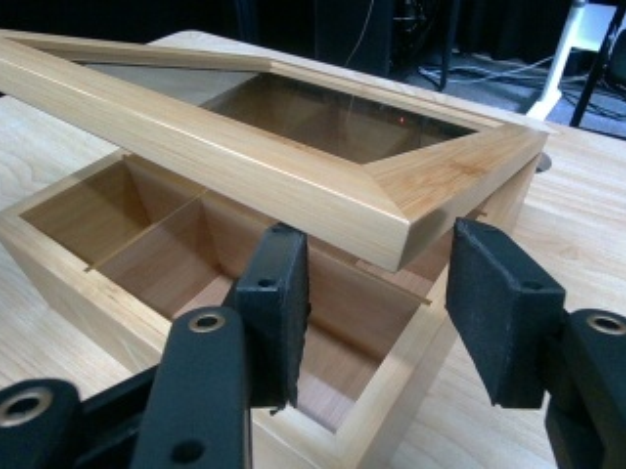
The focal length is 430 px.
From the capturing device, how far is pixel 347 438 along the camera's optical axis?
0.460ft

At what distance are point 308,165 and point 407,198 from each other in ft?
0.076

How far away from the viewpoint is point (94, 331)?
0.234m

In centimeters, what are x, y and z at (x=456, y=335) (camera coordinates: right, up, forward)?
(8.7, -6.1, 25.2)

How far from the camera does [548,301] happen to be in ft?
0.221

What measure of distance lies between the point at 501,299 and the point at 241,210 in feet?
0.569

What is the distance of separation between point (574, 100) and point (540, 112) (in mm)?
250

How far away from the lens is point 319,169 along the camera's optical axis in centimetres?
9.4

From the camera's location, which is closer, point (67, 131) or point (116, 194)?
point (116, 194)

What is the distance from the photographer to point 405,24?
1708 mm

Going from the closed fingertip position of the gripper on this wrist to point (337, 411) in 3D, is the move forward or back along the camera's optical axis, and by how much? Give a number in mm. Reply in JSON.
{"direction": "forward", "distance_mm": 108}

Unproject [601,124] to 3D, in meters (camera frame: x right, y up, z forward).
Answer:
(1.109, 0.425, 1.561)

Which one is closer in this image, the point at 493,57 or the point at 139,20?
the point at 139,20

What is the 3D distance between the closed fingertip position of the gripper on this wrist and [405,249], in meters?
0.029

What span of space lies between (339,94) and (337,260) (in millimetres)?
164

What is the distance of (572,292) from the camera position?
26.9 cm

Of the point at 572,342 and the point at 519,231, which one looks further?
the point at 519,231

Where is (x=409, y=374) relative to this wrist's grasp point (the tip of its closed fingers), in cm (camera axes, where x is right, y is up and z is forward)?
(2.1, -4.6, 4.5)

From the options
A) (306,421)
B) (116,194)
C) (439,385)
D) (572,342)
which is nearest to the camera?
(572,342)

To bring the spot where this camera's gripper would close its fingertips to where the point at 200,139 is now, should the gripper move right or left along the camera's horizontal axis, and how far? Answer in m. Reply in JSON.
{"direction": "left", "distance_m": 0.042}

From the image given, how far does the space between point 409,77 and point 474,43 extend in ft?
1.330

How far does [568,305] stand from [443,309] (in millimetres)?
138

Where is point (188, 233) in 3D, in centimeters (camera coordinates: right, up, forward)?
(-7.0, 0.1, 24.5)

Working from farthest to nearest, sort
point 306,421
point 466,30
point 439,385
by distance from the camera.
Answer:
1. point 466,30
2. point 439,385
3. point 306,421

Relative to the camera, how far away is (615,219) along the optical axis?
316 millimetres

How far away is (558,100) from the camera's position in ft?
5.578

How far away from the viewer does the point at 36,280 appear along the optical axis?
252 mm
